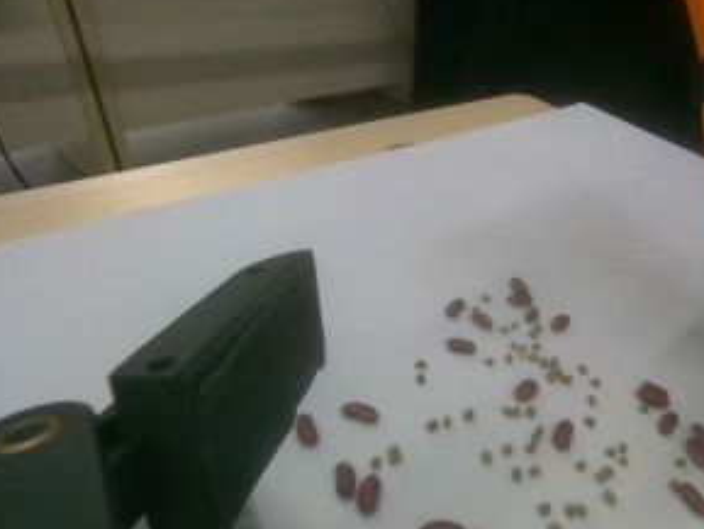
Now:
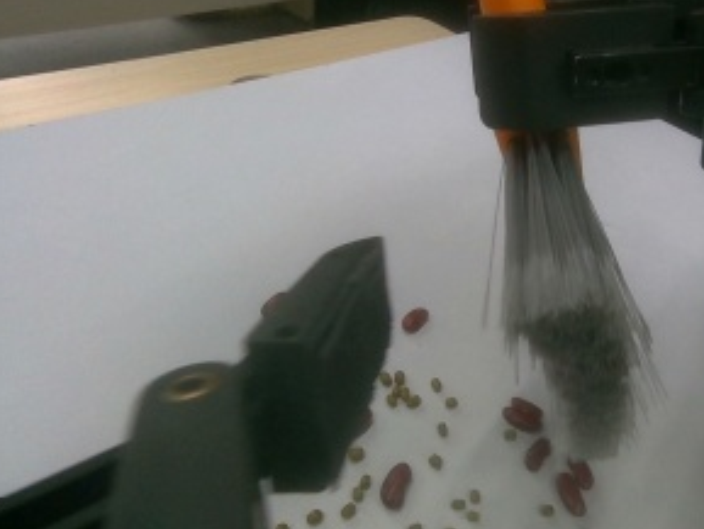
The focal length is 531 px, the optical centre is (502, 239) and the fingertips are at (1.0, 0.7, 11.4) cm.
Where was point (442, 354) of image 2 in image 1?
[584, 347]
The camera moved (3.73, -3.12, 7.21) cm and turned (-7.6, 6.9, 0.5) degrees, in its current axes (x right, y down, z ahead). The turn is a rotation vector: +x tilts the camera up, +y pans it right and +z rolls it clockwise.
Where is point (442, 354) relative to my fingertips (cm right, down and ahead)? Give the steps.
Match in image 1: (584, 347)
Lens distortion: small
Corrected for the turn = (584, 347) rotated by (7.6, -6.9, -0.5) degrees = (519, 274)
Shift in y = 274 - 354 = -80 px
Pixels from centre = 274 - 239 = 35 px
Depth = (focal length · move down - pixels from centre · move ahead) / shift = (531 · (-3.12) - 35 · 7.21) / (-80) = (-1656.72 - 252.35) / (-80) = -1909.07 / (-80) = 23.9 cm
Right of the camera = (x - centre x) · depth / focal length = (442 - 502) · 23.9 / 531 = -2.7 cm
Down from the camera = (y - centre y) · depth / focal length = (354 - 239) · 23.9 / 531 = 5.2 cm
Offset = (right, down, depth) - fingertips = (-2.7, 5.2, 23.9) - (1.0, 0.7, 11.4) = (-3.7, 4.5, 12.5) cm
If I closed now, would that point be between the fingertips? no
